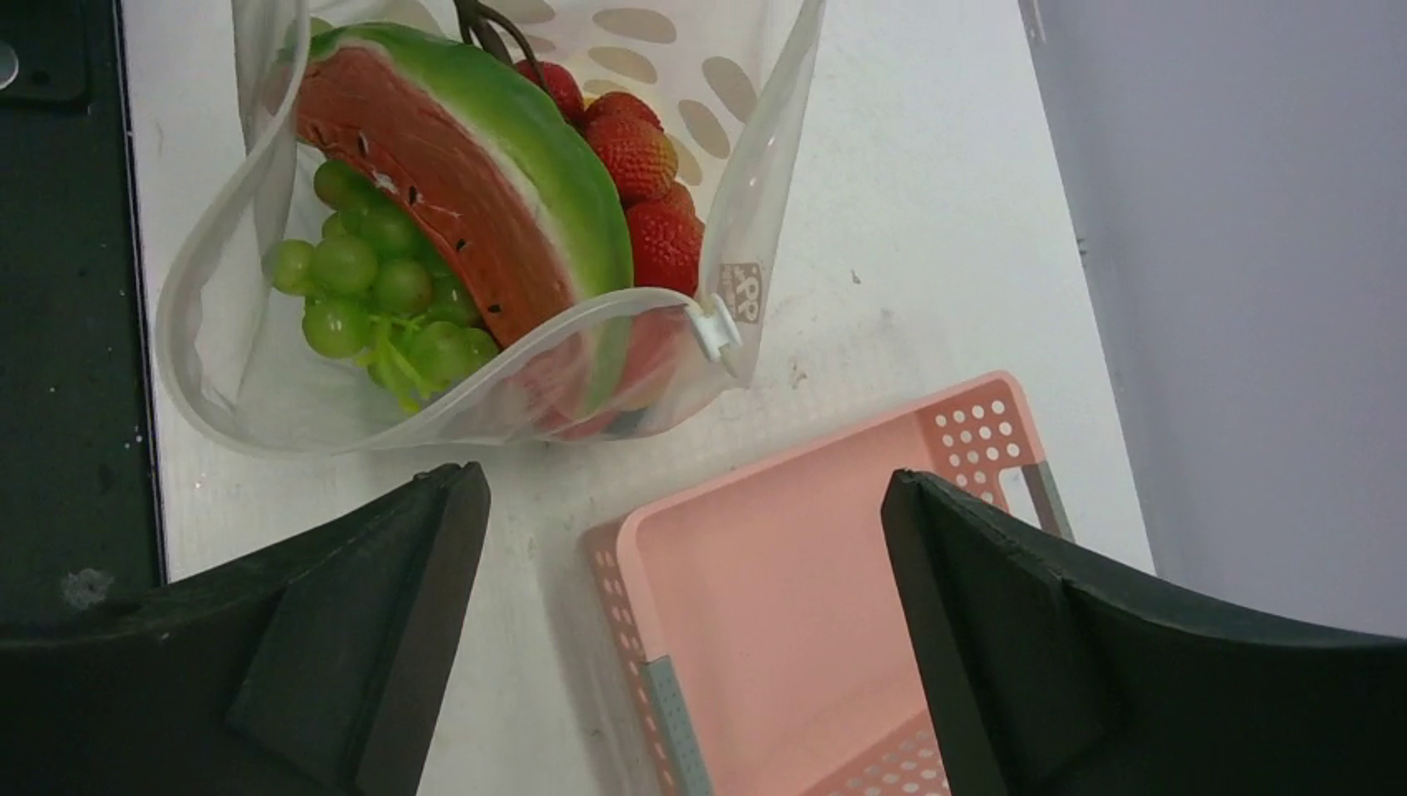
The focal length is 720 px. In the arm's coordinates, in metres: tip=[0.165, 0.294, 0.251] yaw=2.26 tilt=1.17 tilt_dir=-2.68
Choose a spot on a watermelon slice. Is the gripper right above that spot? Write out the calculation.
Watermelon slice: at (417, 108)
Where the gripper would land: (461, 539)
Error right in the image ~ -0.055 m
Error up in the image ~ 0.113 m
Image right, in the arm's axes = (cos(yaw), sin(yaw)) = (cos(2.26), sin(2.26)) = (-0.636, 0.772)
Image up, in the arm's axes = (-sin(yaw), cos(yaw)) = (-0.772, -0.636)
Move = error right * image right + error up * image up = -0.055 * (-0.636, 0.772) + 0.113 * (-0.772, -0.636) = (-0.052, -0.114) m
New position = tip + move = (0.165, 0.294) + (-0.052, -0.114) = (0.113, 0.180) m
Length of the move = sqrt((-0.052)**2 + (-0.114)**2) = 0.125 m
Lined up (within 0.02 m)? 0.125 >= 0.02, so no
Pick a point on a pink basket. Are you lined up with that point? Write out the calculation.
Pink basket: at (745, 579)
Where the gripper would land: (461, 539)
Error right in the image ~ 0.167 m
Error up in the image ~ -0.019 m
Image right, in the arm's axes = (cos(yaw), sin(yaw)) = (cos(2.26), sin(2.26)) = (-0.636, 0.772)
Image up, in the arm's axes = (-sin(yaw), cos(yaw)) = (-0.772, -0.636)
Move = error right * image right + error up * image up = 0.167 * (-0.636, 0.772) + (-0.019) * (-0.772, -0.636) = (-0.092, 0.141) m
New position = tip + move = (0.165, 0.294) + (-0.092, 0.141) = (0.073, 0.435) m
Length of the move = sqrt((-0.092)**2 + 0.141**2) = 0.168 m
Lined up (within 0.02 m)? 0.168 >= 0.02, so no
